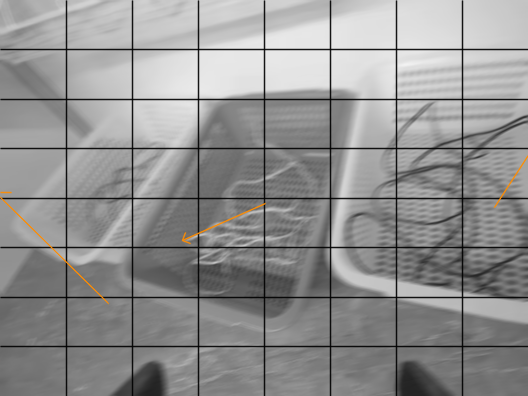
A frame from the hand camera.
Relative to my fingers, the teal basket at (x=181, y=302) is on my left.
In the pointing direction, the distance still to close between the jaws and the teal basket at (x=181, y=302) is one hundred eighty-one millimetres.
